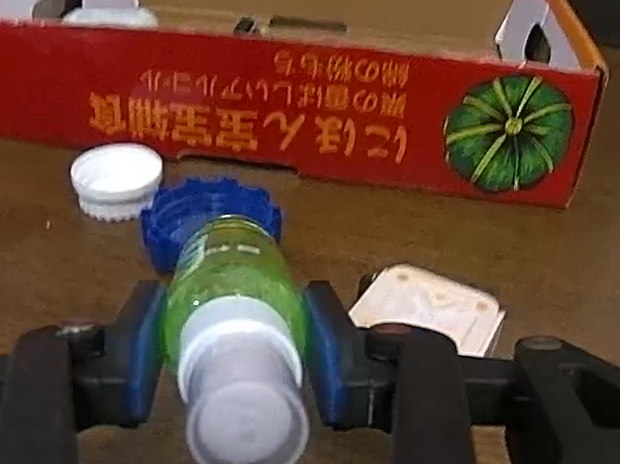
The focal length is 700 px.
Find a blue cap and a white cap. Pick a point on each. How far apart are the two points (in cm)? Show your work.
Blue cap: pixel (183, 206), depth ≈ 26.0 cm
White cap: pixel (116, 181), depth ≈ 29.3 cm
Difference in the image plane ≈ 3.2 cm
Depth difference = 29.3 − 26.0 = 3.3 cm
Straight-line distance = √(difference in the image plane² + depth difference²) = √(3.2² + 3.3²) = 4.6 cm
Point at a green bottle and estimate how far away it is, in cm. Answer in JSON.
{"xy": [235, 311], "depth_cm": 11.5}
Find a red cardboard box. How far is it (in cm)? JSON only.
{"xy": [384, 63], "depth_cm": 28.6}
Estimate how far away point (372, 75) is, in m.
0.29
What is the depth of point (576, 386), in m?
0.08
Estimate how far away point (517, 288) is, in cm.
25.1
